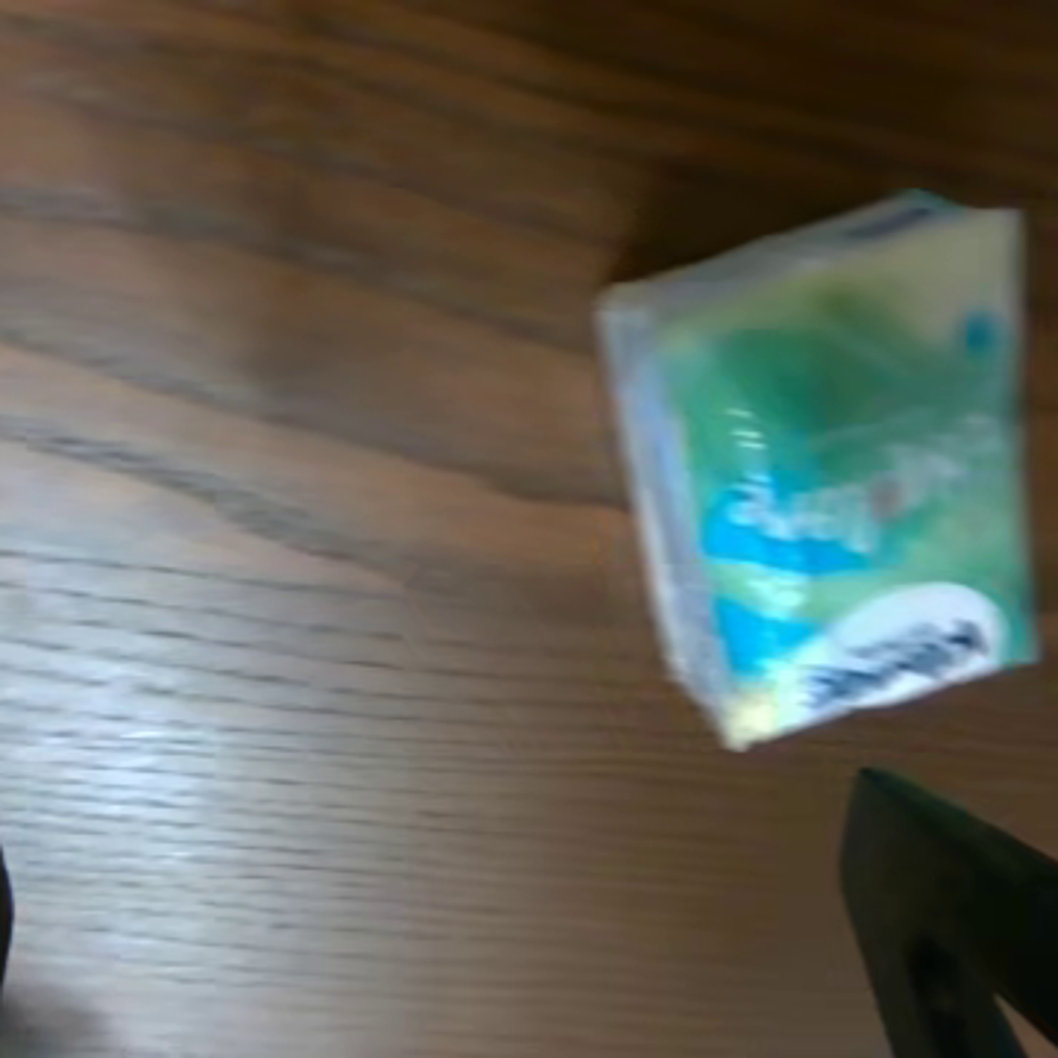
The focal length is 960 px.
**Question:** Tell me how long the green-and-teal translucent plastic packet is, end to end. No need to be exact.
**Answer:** Approx. 76 mm.

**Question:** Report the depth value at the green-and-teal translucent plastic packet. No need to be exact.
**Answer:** Approx. 128 mm.

